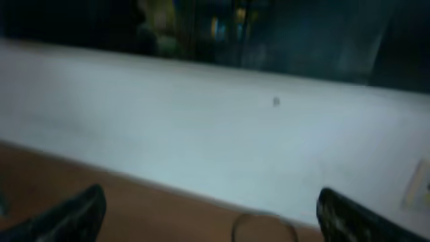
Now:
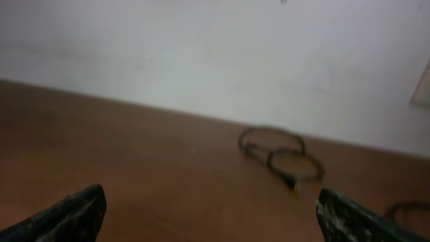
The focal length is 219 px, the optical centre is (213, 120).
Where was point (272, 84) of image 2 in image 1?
[266, 174]
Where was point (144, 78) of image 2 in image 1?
[145, 157]
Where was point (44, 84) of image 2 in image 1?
[52, 152]
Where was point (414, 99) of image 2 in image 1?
[405, 200]
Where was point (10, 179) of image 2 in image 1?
out of view
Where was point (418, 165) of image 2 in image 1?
out of view
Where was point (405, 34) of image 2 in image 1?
[390, 143]
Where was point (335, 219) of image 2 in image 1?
on the gripper
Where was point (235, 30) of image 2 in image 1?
[231, 125]
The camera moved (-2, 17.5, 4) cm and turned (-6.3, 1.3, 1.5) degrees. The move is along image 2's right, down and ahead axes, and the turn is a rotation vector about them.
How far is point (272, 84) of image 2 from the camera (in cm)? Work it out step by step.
Match in image 1: (266, 174)
Lens distortion: small
Without the rotation = (266, 174) rotated by (6.3, -1.3, -1.5) degrees = (261, 148)
Disparity in y = 148 − 84 = 64 px
Pixels from centre = 148 − 120 = 28 px
Depth = (focal length × move down − pixels from centre × move ahead) / disparity = (219 × 17.5 − 28 × 4) / 64 = (3832.5 − 112) / 64 = 3720.5 / 64 = 58.1 cm
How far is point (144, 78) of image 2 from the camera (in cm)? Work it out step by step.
Match in image 1: (145, 157)
Lens distortion: small
Without the rotation = (145, 157) rotated by (6.3, -1.3, -1.5) degrees = (141, 135)
Disparity in y = 135 − 78 = 57 px
Pixels from centre = 135 − 120 = 15 px
Depth = (focal length × move down − pixels from centre × move ahead) / disparity = (219 × 17.5 − 15 × 4) / 57 = (3832.5 − 60) / 57 = 3772.5 / 57 = 66.2 cm
